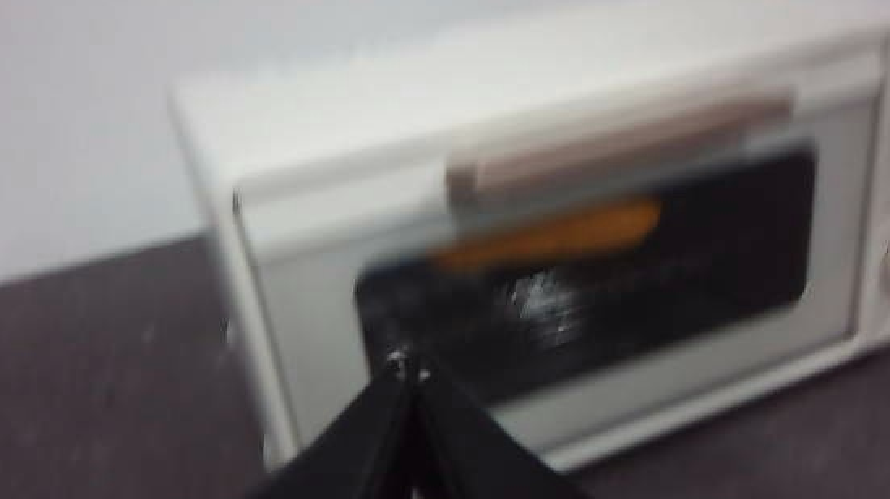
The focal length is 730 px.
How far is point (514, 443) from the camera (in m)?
0.096
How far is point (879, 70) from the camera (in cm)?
32.7
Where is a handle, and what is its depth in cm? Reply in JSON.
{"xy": [485, 174], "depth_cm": 24.6}
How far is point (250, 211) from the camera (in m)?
0.246
